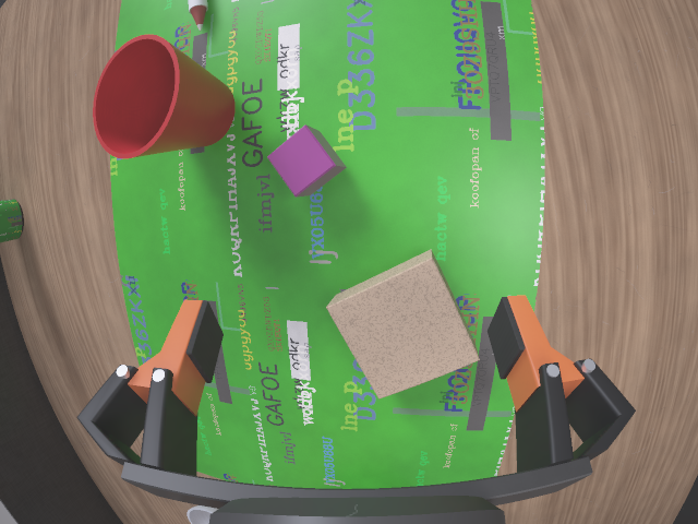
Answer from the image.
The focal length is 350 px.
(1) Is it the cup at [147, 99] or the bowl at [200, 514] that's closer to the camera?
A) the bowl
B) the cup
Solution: B
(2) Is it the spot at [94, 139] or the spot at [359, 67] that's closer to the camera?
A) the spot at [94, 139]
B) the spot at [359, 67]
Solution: B
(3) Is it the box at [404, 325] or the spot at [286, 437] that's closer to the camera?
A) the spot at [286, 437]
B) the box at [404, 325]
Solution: B
